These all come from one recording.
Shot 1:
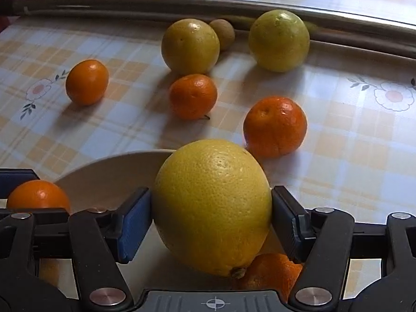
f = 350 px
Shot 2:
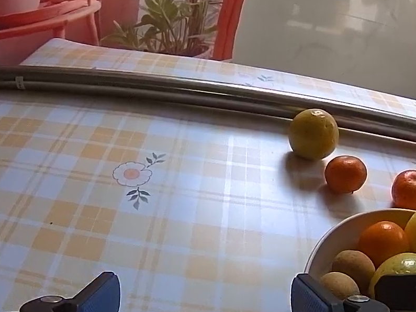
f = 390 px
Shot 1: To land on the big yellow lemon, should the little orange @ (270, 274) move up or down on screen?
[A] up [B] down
[A]
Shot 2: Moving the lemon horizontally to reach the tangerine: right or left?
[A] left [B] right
[B]
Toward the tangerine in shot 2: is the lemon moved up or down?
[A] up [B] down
[B]
